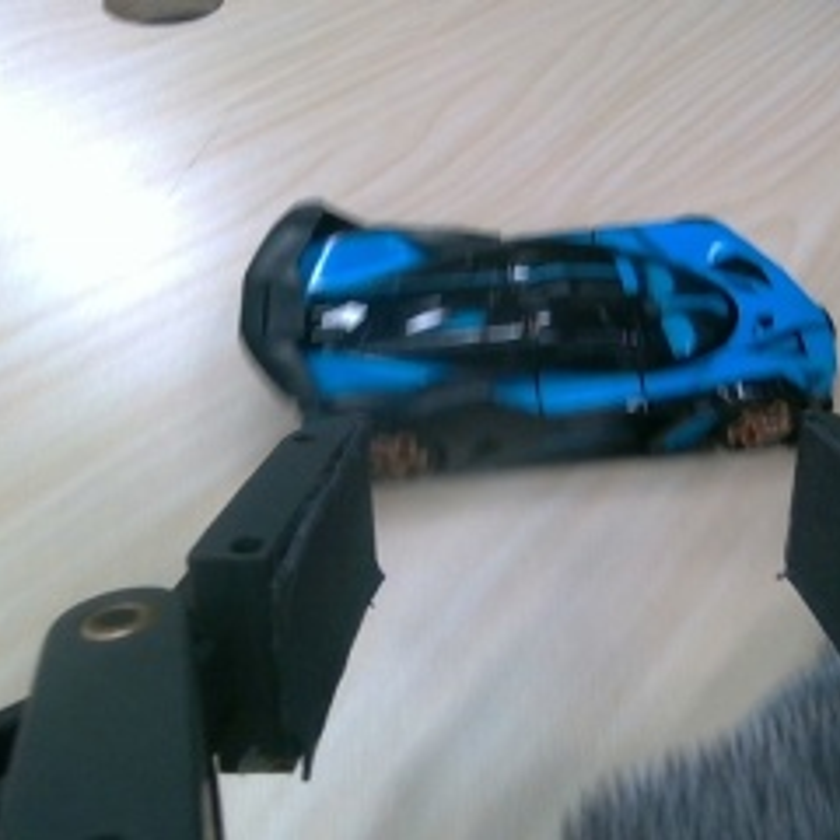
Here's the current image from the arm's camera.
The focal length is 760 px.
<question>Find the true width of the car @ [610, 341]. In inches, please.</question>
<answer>around 2.3 in</answer>
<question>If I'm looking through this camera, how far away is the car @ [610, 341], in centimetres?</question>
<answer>around 17.8 cm</answer>
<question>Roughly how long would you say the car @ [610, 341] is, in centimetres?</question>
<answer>around 14.5 cm</answer>
